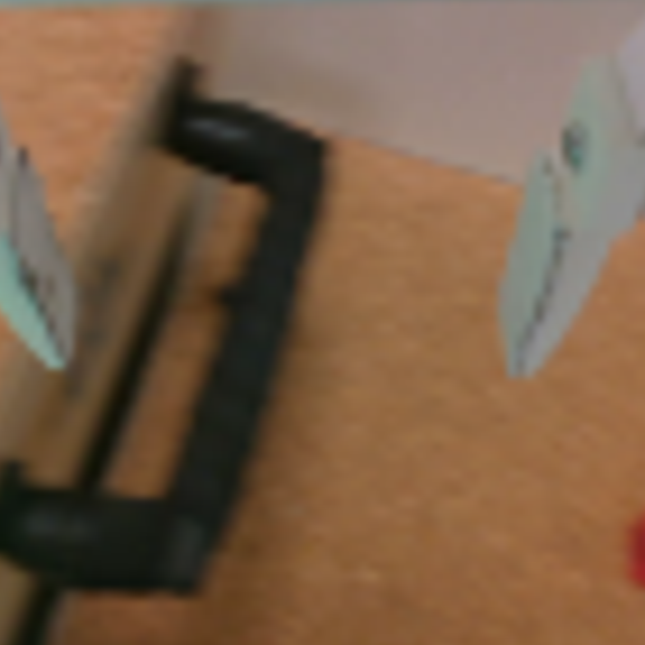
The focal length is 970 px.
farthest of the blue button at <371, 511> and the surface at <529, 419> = Not in view.
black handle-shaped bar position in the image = <253, 363>
